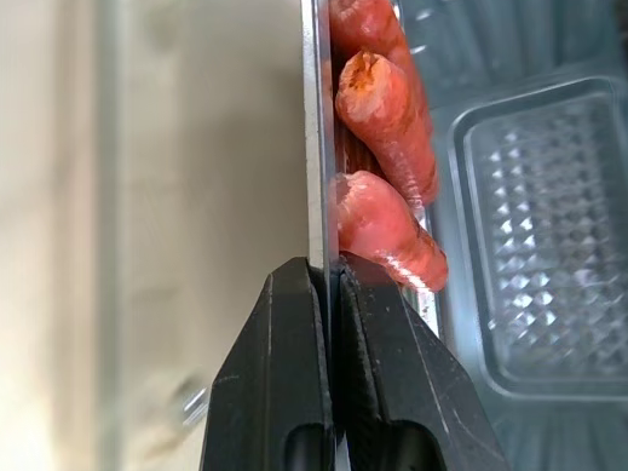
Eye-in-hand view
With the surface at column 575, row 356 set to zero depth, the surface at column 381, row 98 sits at -24.2 cm.
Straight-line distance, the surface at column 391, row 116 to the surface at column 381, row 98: 0.5 cm.
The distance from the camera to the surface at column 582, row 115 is 34.8 cm.
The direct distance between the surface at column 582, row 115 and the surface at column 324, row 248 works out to 33.7 cm.
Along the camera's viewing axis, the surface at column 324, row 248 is 8.5 cm out.
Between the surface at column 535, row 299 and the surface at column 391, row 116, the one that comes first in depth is the surface at column 391, row 116.
